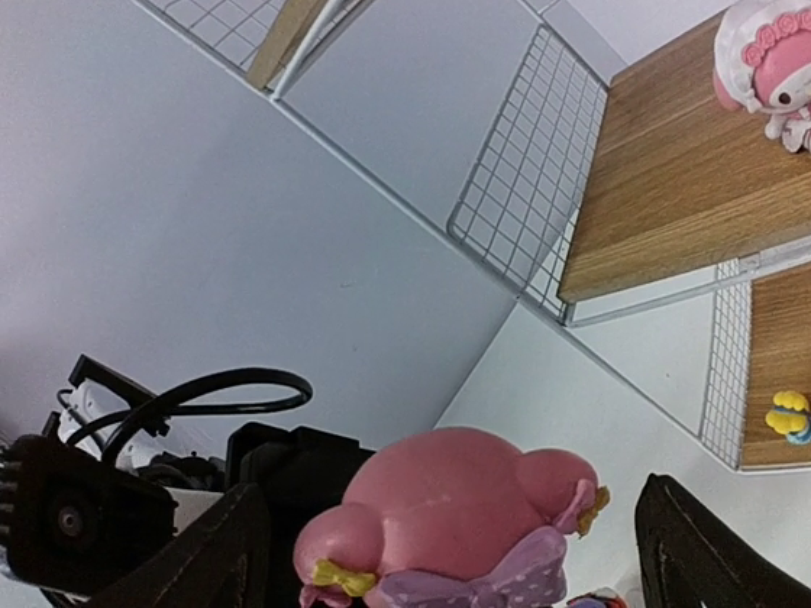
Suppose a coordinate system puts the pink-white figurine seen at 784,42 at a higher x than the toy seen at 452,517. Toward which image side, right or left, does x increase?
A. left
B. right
B
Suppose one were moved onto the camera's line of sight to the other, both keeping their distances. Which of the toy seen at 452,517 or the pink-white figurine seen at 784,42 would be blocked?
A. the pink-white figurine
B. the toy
A
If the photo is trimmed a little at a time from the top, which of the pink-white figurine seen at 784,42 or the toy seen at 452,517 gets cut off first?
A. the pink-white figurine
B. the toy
A
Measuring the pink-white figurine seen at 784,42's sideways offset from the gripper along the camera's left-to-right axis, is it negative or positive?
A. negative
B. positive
B
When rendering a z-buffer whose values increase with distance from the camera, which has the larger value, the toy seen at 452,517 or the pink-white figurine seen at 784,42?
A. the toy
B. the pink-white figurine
B
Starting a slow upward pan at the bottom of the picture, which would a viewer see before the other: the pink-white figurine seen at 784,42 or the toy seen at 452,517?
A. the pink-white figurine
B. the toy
B
